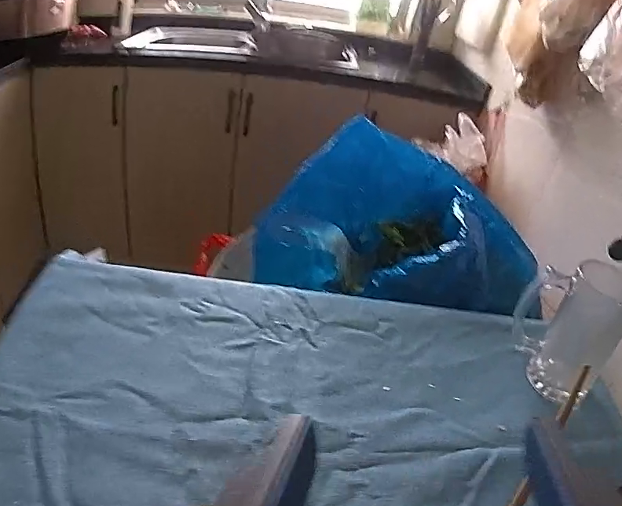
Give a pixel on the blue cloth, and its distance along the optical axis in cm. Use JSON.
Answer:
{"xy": [151, 388], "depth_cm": 42.9}

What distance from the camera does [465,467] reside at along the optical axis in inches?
15.30

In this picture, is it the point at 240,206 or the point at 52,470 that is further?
the point at 240,206

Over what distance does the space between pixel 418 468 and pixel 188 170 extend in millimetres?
1288

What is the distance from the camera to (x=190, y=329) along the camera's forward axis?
0.500 meters

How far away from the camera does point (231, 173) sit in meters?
1.490

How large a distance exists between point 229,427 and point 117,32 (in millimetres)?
1585

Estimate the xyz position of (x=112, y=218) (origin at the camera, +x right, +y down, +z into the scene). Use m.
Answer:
(-0.700, -0.131, 1.590)

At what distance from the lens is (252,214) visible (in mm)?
1560

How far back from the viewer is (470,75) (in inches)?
58.11

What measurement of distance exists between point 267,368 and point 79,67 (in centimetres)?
128.3

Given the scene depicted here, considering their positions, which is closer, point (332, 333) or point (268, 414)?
point (268, 414)

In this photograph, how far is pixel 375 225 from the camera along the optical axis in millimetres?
842

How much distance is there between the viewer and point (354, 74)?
52.66 inches

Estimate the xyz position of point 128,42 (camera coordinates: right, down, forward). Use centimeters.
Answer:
(-63.1, -68.9, 141.0)

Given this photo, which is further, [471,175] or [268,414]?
[471,175]

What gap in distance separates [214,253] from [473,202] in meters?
0.512

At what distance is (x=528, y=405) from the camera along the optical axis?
464 millimetres
